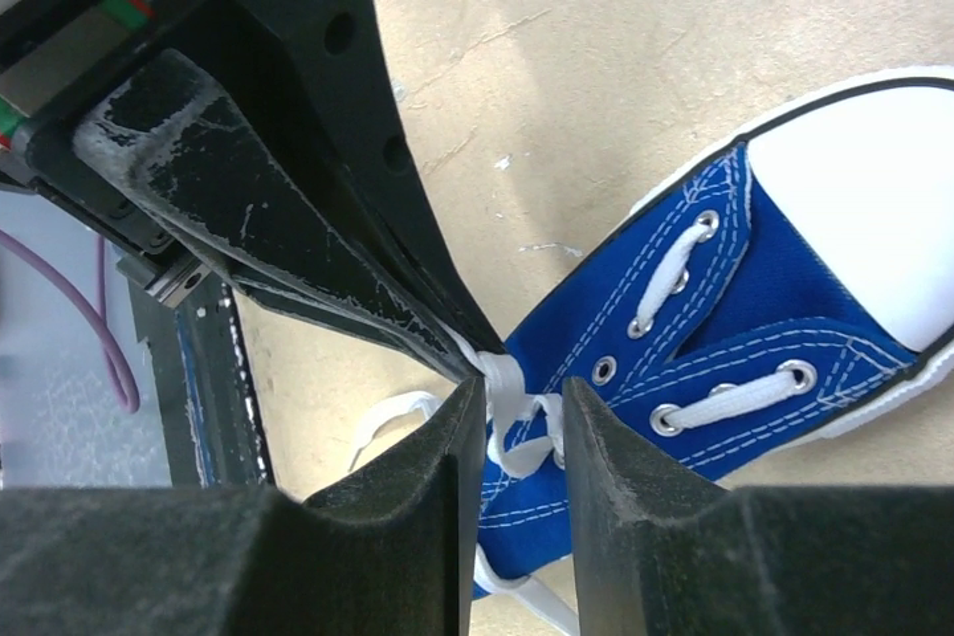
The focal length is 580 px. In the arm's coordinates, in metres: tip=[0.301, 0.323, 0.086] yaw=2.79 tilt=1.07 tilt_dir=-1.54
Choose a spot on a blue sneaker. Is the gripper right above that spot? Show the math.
Blue sneaker: at (816, 268)
Going straight down, the gripper lands at: (641, 378)
Gap right in the picture ≈ 0.065 m
Gap up in the picture ≈ 0.028 m
Picture right, in the arm's axes = (cos(yaw), sin(yaw)) = (cos(2.79), sin(2.79)) = (-0.939, 0.344)
Picture up, in the arm's axes = (-sin(yaw), cos(yaw)) = (-0.344, -0.939)
Move = gap right · picture right + gap up · picture up = 0.065 · (-0.939, 0.344) + 0.028 · (-0.344, -0.939) = (-0.071, -0.004) m
New position = tip + move = (0.301, 0.323) + (-0.071, -0.004) = (0.230, 0.319) m
Length of the move = √((-0.071)² + (-0.004)²) = 0.071 m
Lined up (within 0.02 m)? 0.071 ≥ 0.02, so no
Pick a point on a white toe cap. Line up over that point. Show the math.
White toe cap: at (895, 172)
Going straight down, the gripper lands at: (641, 378)
Gap right in the picture ≈ 0.083 m
Gap up in the picture ≈ 0.050 m
Picture right, in the arm's axes = (cos(yaw), sin(yaw)) = (cos(2.79), sin(2.79)) = (-0.939, 0.344)
Picture up, in the arm's axes = (-sin(yaw), cos(yaw)) = (-0.344, -0.939)
Move = gap right · picture right + gap up · picture up = 0.083 · (-0.939, 0.344) + 0.050 · (-0.344, -0.939) = (-0.095, -0.018) m
New position = tip + move = (0.301, 0.323) + (-0.095, -0.018) = (0.206, 0.305) m
Length of the move = √((-0.095)² + (-0.018)²) = 0.097 m
Lined up to begin with (within 0.02 m)? 0.097 ≥ 0.02, so no
